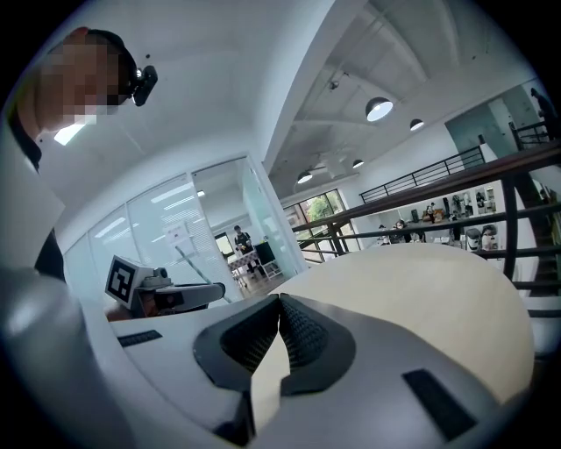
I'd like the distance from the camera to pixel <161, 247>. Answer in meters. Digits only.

1.36

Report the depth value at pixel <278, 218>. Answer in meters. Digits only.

1.84

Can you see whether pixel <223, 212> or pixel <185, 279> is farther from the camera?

pixel <223, 212>

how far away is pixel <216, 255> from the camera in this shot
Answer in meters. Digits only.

1.57

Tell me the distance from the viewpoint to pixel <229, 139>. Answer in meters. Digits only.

1.76

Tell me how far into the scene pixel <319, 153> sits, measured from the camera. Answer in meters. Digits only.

4.74

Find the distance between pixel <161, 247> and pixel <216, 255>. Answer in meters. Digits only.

0.75

